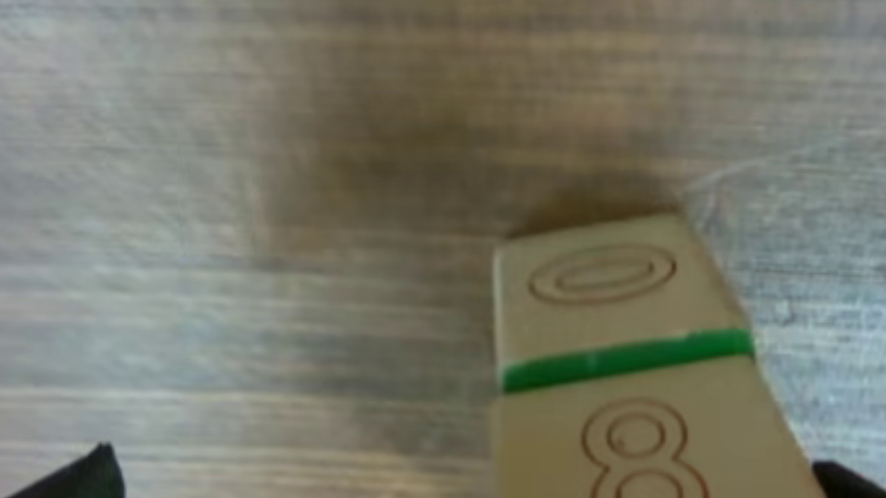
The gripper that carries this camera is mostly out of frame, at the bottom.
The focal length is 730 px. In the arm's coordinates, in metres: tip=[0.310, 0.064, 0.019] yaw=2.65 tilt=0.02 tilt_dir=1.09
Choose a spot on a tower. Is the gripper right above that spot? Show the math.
Tower: pixel (634, 413)
Going straight down, the gripper lands at: (459, 353)
Error right in the picture ≈ 0.019 m
Error up in the picture ≈ 0.019 m (measured parallel to the ground, though from here the point appears below the landing spot)
Picture right, in the arm's axes = (cos(yaw), sin(yaw)) = (cos(2.65), sin(2.65)) = (-0.882, 0.472)
Picture up, in the arm's axes = (-sin(yaw), cos(yaw)) = (-0.472, -0.882)
Move = error right · picture right + error up · picture up = 0.019 · (-0.882, 0.472) + 0.019 · (-0.472, -0.882) = (-0.026, -0.008) m
Target = tip + move = (0.310, 0.064) + (-0.026, -0.008) = (0.284, 0.056) m
Distance to move = √((-0.026)² + (-0.008)²) = 0.027 m
Lined up (within 0.02 m)? 0.027 ≥ 0.02, so no
